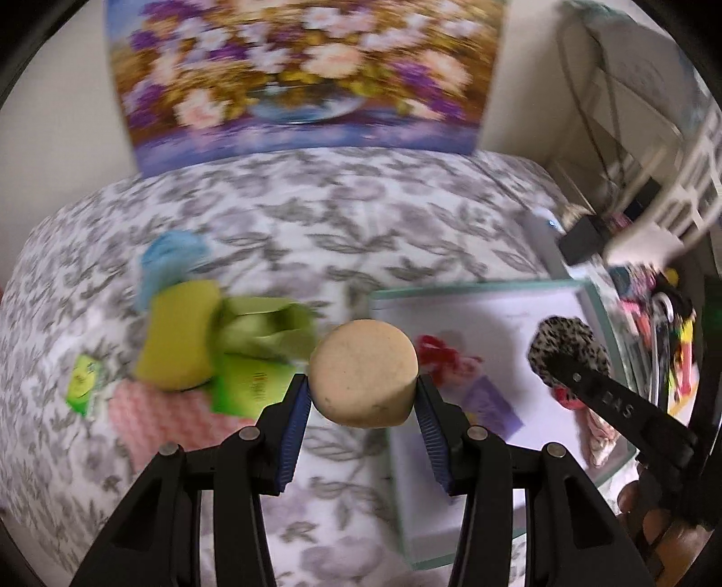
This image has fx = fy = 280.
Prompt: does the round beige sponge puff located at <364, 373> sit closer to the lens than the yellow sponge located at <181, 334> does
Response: yes

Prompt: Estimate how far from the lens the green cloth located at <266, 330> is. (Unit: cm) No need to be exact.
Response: approximately 17 cm

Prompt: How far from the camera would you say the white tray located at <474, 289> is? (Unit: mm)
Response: approximately 245 mm

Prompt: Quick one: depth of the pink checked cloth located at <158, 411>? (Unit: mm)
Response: approximately 174 mm

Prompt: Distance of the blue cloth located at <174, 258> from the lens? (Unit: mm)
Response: approximately 209 mm

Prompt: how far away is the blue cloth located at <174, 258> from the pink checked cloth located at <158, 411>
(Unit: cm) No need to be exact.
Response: approximately 14 cm

